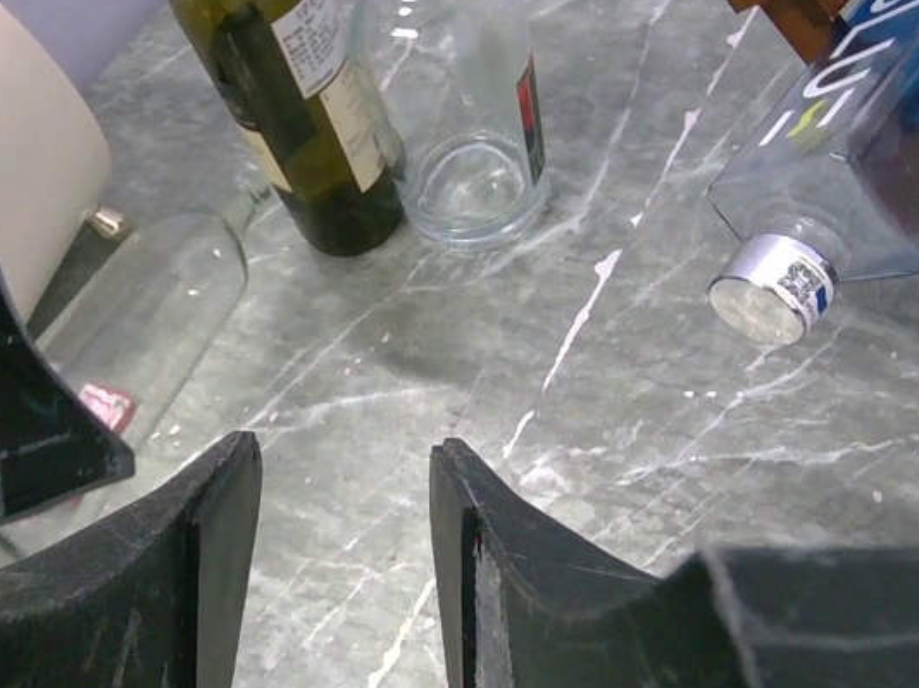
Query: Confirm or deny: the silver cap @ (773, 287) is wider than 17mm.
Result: Yes
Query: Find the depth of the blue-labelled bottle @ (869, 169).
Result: About 228mm.
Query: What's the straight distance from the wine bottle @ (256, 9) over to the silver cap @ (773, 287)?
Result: Close to 249mm.
